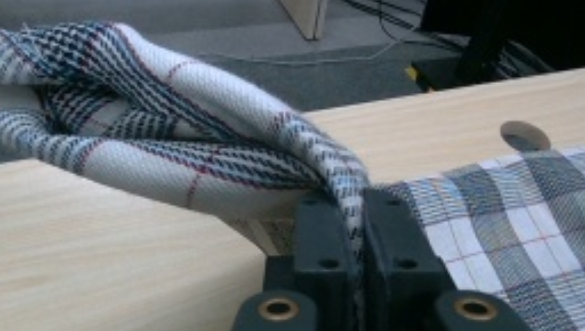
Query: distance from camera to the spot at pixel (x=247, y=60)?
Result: About 173.0 cm from the camera.
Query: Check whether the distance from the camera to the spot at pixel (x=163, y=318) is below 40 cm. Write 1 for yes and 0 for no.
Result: 1
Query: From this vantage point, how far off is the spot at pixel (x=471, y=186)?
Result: Around 36.5 cm.
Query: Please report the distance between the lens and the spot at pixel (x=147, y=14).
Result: It's about 187.0 cm away.
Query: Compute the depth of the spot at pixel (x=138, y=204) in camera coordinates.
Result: Its depth is about 36.4 cm.
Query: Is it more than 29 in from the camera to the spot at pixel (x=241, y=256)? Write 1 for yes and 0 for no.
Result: 0
